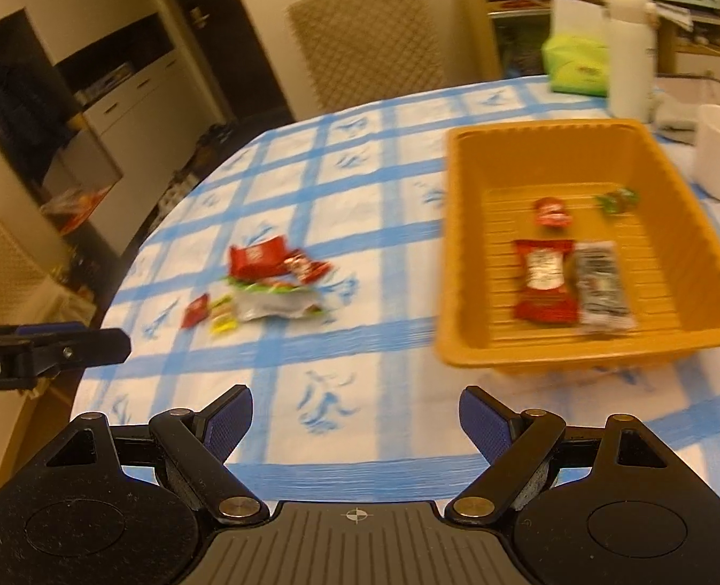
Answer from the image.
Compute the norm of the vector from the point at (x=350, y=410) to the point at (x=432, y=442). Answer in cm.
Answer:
About 6.7 centimeters
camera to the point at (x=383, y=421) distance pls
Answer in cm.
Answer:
About 27.5 centimeters
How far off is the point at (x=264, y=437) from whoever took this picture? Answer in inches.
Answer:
About 11.5 inches
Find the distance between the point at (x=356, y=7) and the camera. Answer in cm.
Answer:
About 99.3 centimeters
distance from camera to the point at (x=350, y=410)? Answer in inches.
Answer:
About 11.3 inches
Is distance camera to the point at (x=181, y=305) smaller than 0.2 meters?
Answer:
No
